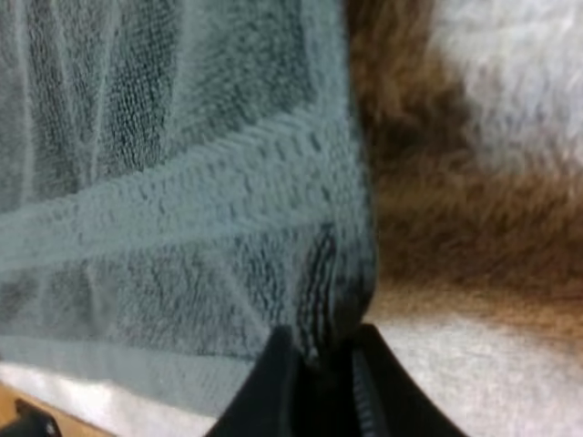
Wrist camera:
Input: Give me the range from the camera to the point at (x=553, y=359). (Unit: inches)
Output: 5.2 inches.
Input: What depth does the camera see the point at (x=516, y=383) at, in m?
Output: 0.143 meters.
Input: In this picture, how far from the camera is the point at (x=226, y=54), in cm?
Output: 15.1 centimeters.
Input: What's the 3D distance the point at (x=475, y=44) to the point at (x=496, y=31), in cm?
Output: 0.5 centimeters.
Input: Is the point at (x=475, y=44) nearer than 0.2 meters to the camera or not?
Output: Yes.
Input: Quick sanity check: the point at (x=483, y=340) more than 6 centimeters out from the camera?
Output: Yes.
